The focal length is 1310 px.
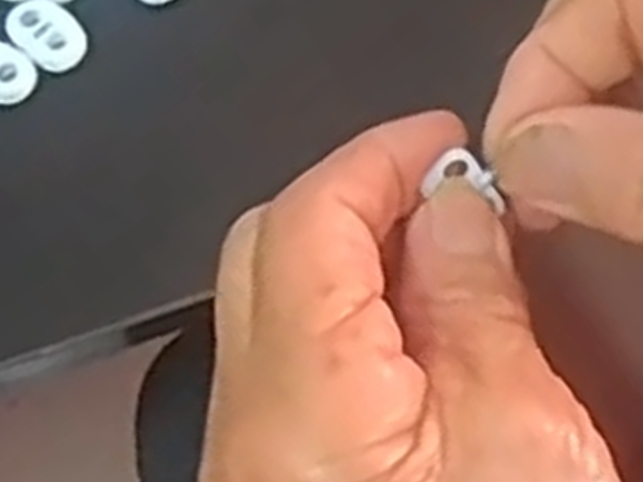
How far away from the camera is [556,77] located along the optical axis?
244 mm

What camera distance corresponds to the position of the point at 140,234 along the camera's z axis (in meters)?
0.394

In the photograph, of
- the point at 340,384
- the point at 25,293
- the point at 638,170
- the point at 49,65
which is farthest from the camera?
the point at 25,293

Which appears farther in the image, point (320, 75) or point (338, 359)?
point (320, 75)

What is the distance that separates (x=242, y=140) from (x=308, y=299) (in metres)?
0.203

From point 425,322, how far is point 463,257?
0.016 meters

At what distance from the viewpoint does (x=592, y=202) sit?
0.237 meters

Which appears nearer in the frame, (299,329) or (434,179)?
(299,329)

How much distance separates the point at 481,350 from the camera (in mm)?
219

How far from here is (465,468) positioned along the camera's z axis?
201 mm

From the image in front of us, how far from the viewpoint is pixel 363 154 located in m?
0.236

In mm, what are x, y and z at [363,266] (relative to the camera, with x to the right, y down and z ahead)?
(7, 4, 218)

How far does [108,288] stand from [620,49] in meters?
0.196

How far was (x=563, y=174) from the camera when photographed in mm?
240

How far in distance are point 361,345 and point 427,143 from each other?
2.11 inches

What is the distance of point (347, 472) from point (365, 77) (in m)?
0.237

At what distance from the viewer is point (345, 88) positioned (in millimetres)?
416

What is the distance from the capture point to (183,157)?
40.1 centimetres

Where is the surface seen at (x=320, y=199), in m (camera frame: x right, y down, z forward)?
(0.000, -0.007, 0.223)

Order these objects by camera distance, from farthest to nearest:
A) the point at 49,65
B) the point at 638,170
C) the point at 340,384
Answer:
the point at 49,65
the point at 638,170
the point at 340,384

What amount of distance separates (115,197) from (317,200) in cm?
18.0

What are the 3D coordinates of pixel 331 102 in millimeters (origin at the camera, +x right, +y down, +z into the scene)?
(3, -44, 414)

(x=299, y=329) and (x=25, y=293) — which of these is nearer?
(x=299, y=329)
